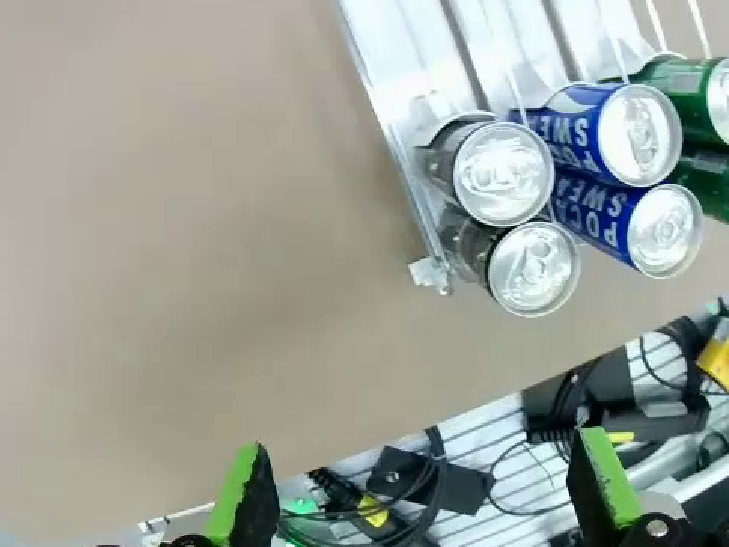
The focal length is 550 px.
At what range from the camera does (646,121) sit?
243 millimetres

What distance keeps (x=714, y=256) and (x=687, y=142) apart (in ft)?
0.642

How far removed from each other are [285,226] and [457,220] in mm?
121

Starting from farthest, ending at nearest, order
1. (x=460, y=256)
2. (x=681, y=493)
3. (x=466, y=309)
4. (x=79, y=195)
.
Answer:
1. (x=681, y=493)
2. (x=466, y=309)
3. (x=79, y=195)
4. (x=460, y=256)

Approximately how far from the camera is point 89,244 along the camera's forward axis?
0.371m

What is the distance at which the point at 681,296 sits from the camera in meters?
0.437

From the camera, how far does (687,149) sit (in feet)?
0.978

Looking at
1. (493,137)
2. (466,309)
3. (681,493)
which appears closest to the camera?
(493,137)

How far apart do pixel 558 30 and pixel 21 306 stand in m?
0.461

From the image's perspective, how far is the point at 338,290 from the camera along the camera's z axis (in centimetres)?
40.2

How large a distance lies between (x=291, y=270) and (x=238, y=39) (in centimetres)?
16.8

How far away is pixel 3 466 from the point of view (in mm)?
417

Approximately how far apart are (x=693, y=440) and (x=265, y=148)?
689 millimetres

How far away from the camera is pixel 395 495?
1.999 feet

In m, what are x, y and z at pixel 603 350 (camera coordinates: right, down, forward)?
(0.209, 0.066, 0.443)

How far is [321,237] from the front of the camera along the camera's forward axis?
38.9 centimetres

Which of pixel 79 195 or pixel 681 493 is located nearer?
pixel 79 195

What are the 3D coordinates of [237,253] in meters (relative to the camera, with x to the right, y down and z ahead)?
(-0.092, -0.014, 0.386)

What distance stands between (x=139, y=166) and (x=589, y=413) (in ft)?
1.837

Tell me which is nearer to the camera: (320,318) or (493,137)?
(493,137)

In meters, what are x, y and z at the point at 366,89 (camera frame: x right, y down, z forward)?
(0.001, -0.126, 0.360)

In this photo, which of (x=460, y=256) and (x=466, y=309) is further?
(x=466, y=309)

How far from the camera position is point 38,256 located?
0.368 meters
